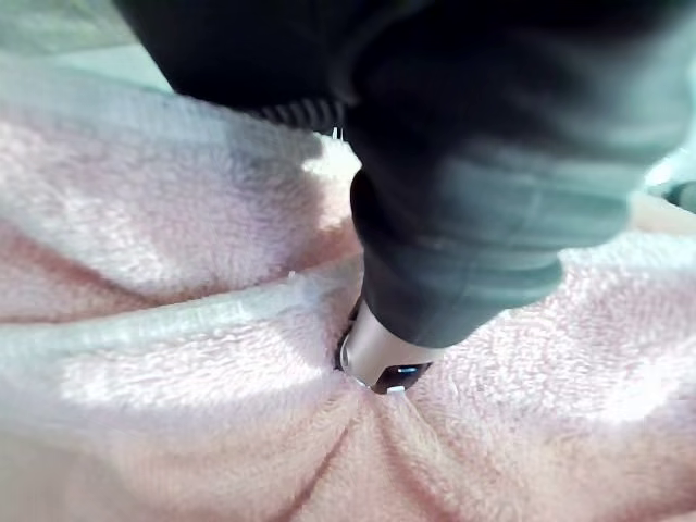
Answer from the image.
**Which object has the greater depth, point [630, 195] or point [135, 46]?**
point [135, 46]

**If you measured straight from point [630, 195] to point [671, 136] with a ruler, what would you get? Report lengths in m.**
0.013 m

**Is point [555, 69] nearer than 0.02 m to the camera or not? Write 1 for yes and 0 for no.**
0

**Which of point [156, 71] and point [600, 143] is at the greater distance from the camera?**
point [156, 71]

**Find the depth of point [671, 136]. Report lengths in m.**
0.048 m

